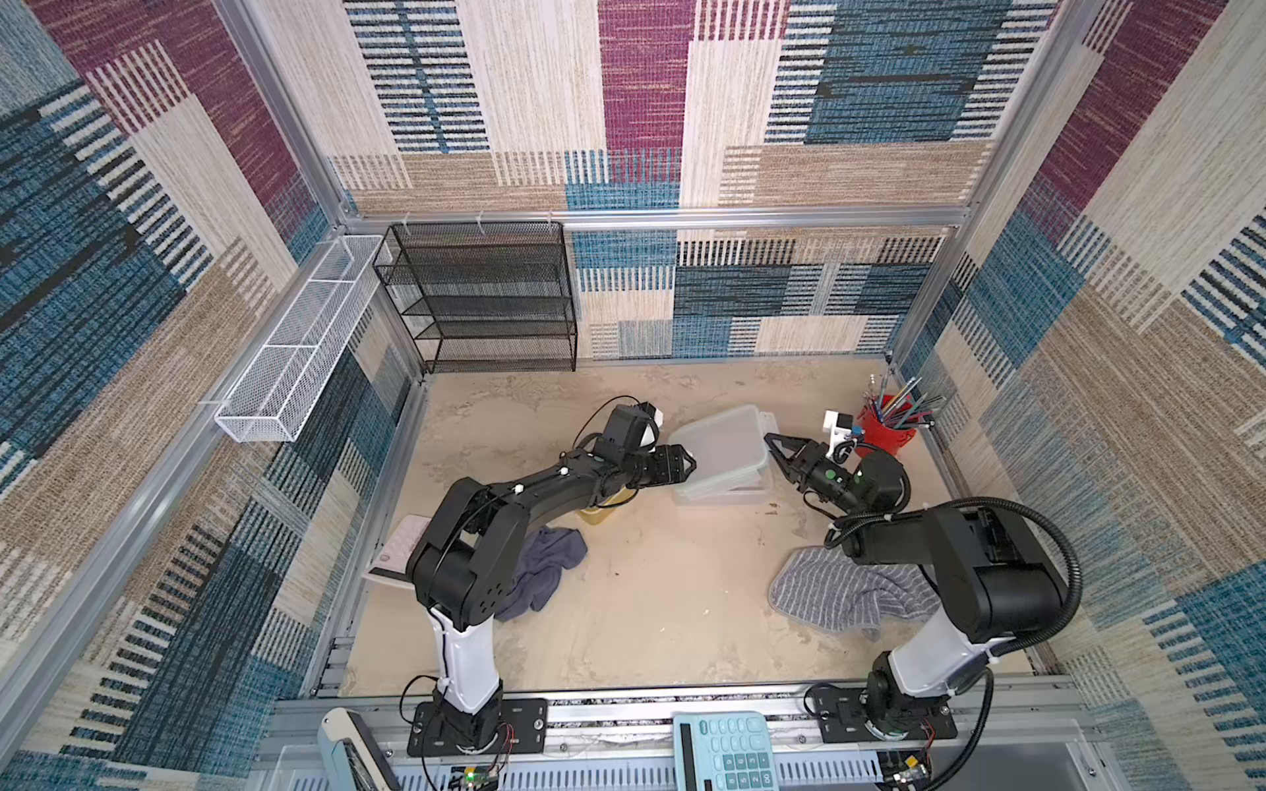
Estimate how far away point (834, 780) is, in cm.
71.0
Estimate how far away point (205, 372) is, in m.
0.657
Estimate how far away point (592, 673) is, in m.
0.798
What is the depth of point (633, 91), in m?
0.796
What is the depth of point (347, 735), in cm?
71.5
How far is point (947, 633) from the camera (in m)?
0.545
